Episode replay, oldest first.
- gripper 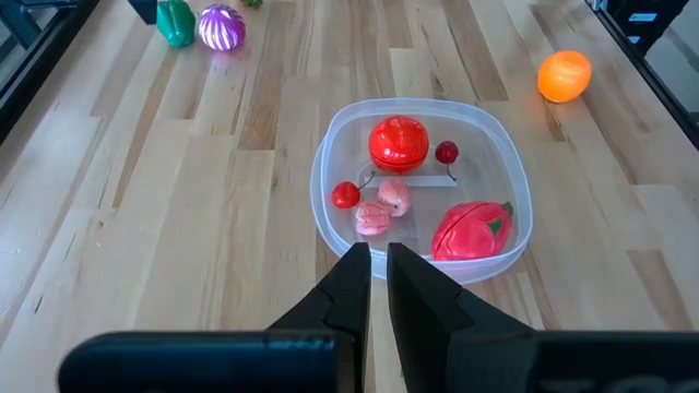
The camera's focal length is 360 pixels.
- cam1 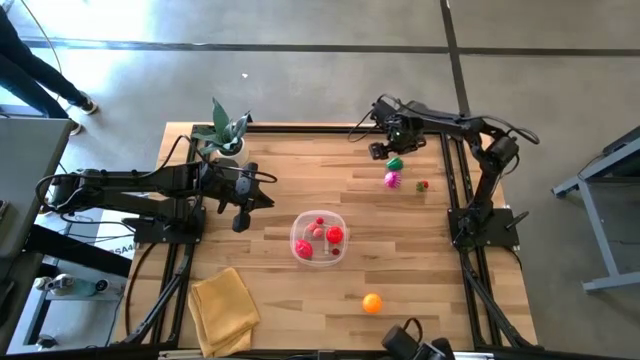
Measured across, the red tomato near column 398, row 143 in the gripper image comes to 5.3cm.
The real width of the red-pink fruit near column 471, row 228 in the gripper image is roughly 5.5cm.
